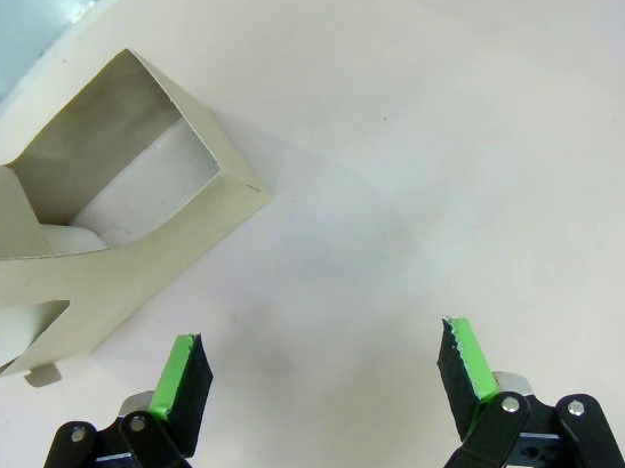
**Question:** depth of the carrier at column 122, row 211
**Answer:** 26.3 cm

**Question:** Work out how far pixel column 133, row 179 is from the camera's viewpoint.
**Answer:** 26.3 cm

**Question:** Work out how far pixel column 173, row 376 is from the camera's viewpoint.
**Answer:** 11.3 cm

**Question:** Can you measure the carrier at column 122, row 211 to pixel column 173, row 376?
**Answer:** 18.3 cm

